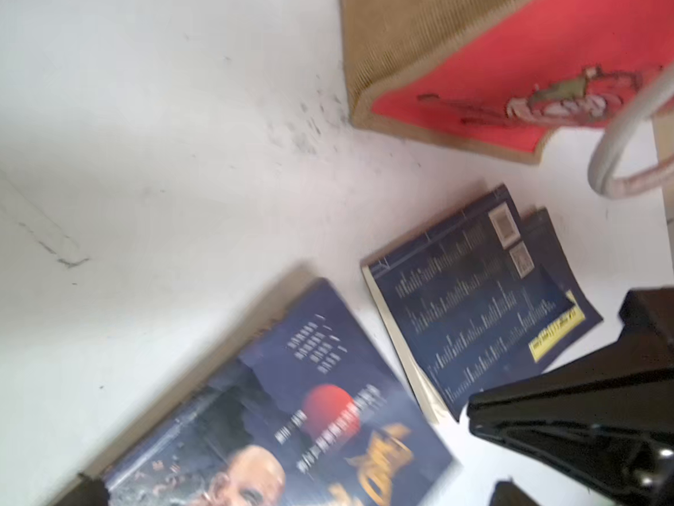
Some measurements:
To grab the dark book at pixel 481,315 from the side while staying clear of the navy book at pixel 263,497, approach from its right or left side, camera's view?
right

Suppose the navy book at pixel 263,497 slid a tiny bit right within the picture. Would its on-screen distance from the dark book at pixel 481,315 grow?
no

